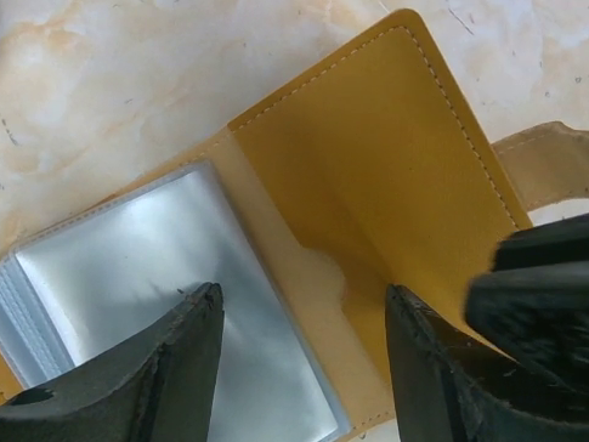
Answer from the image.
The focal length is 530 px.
The lateral shift required before the jaws line up with the card holder at (361, 182) is 1.6 cm right.
The distance from the camera to the card holder at (361, 182) is 14.2 cm.
